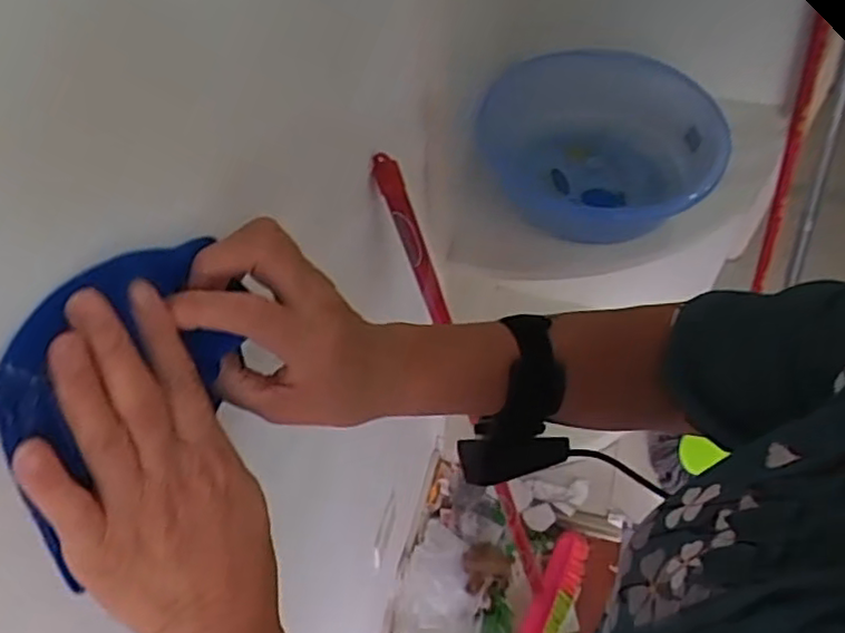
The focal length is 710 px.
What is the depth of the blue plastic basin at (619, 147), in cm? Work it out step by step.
Edge pixels: (475, 143), (732, 143)
Actual size ≈ 36.7 cm
Size in the image = 732 - 475 = 257 px
Distance from the camera = focal length × actual size / size in the image = 710 × 36.7 / 257 = 101.4 cm
